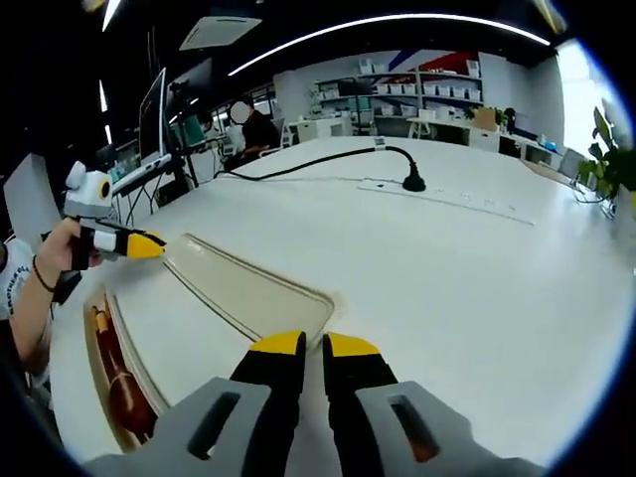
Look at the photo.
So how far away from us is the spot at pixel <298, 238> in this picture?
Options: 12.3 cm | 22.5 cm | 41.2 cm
22.5 cm
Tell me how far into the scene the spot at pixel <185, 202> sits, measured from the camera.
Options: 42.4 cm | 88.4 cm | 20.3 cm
42.4 cm
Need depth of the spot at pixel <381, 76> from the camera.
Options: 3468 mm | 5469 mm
3468 mm
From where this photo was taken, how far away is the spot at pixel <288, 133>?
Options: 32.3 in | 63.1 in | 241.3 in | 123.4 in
123.4 in
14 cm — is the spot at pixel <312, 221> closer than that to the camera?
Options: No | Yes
No
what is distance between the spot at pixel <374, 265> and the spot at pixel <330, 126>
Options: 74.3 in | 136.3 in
136.3 in
